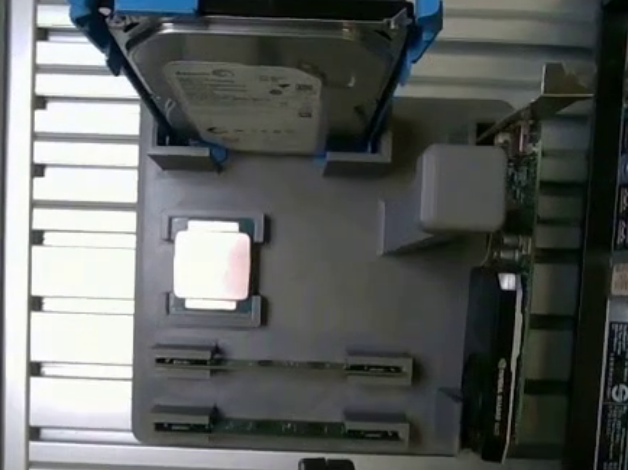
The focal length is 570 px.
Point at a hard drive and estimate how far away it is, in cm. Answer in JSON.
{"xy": [291, 62], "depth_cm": 20.3}
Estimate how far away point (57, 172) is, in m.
0.340
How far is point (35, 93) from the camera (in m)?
0.339
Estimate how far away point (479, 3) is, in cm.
32.9
